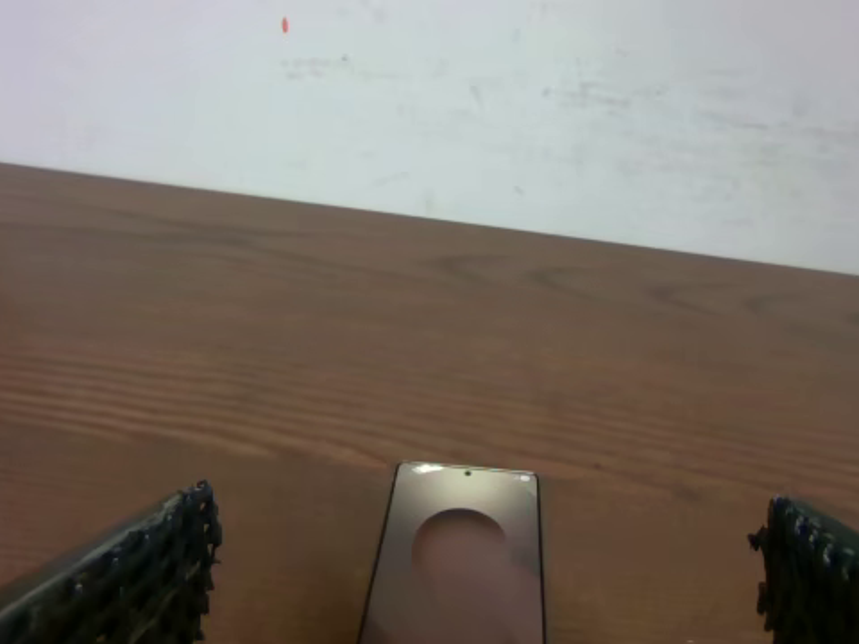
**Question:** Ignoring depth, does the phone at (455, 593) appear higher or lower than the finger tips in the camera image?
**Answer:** lower

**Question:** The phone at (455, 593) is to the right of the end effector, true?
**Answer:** no

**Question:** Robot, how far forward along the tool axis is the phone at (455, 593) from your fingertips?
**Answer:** 11.2 centimetres

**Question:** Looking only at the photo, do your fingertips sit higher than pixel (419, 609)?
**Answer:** yes

